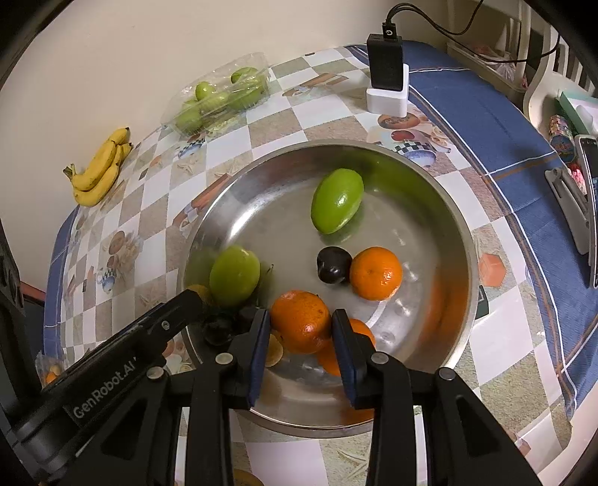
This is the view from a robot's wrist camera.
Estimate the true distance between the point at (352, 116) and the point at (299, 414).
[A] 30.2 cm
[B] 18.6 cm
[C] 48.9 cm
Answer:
[A] 30.2 cm
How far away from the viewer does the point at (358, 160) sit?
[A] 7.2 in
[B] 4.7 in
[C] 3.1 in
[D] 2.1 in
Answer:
[A] 7.2 in
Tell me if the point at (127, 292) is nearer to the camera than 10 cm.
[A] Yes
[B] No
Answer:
[B] No
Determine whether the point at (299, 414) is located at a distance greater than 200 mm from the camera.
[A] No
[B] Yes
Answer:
[A] No
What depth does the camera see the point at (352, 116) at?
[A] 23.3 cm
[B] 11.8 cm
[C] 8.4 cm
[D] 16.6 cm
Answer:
[A] 23.3 cm
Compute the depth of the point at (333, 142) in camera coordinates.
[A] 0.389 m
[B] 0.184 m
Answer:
[B] 0.184 m
